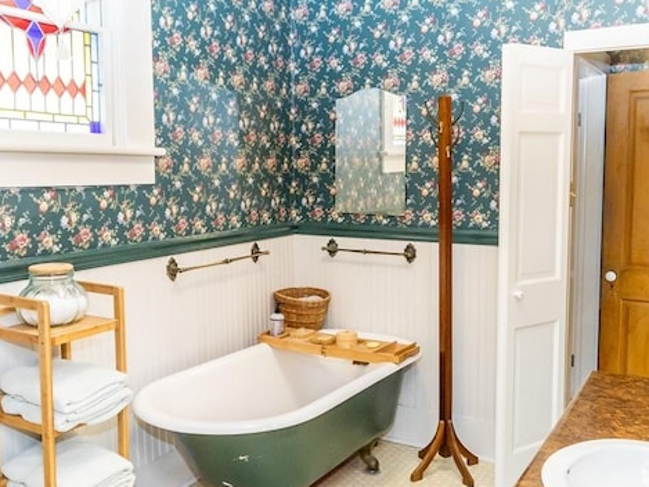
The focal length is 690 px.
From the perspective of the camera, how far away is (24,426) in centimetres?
238

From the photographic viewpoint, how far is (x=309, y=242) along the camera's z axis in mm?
4136

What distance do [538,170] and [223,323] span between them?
1737 millimetres

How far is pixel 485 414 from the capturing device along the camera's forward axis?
3.68m

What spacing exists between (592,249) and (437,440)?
150 cm

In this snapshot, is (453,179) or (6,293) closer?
(6,293)

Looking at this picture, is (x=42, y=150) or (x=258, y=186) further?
(x=258, y=186)

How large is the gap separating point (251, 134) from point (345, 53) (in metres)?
0.71

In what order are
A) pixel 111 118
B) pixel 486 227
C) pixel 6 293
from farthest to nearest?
pixel 486 227 → pixel 111 118 → pixel 6 293

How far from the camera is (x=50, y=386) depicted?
2257 millimetres

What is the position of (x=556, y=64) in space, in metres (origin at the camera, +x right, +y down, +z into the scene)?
(1.09, -0.84, 3.21)

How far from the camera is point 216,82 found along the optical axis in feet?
11.4

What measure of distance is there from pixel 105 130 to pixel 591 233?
108 inches

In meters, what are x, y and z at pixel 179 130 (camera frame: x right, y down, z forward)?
(-0.68, -0.53, 3.28)

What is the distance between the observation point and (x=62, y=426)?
2306 millimetres

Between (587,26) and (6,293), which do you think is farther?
(587,26)

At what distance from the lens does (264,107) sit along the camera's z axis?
3.87 metres

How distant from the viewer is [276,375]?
3643 millimetres

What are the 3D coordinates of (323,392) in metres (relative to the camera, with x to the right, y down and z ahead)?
(-0.01, 0.78, 3.66)

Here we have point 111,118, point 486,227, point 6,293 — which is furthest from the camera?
point 486,227

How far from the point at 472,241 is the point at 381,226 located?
1.75 feet

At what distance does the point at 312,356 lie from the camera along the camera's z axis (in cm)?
365

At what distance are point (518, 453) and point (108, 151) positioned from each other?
7.63 ft
